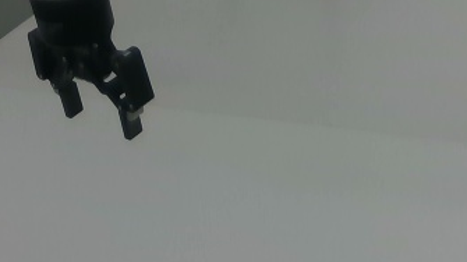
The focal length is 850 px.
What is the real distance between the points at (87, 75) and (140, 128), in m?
0.078
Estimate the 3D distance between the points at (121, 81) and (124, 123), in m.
0.056
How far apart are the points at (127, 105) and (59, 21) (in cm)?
10.9
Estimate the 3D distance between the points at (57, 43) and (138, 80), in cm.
8.5
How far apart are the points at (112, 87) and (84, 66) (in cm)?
3.5
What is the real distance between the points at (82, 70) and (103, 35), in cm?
4.5
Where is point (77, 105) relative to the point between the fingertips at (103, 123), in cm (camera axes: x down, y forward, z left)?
-2.1, 2.2, 3.2
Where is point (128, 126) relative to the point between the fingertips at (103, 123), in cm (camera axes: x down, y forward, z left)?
0.4, -4.2, -3.1
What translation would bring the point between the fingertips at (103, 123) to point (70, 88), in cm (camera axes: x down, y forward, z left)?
-3.8, 0.7, 3.7
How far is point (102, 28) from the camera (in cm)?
82.3
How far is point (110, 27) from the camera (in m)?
0.835
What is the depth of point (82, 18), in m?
0.805
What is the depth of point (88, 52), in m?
0.840
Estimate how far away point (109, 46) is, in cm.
83.8
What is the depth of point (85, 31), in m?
0.813
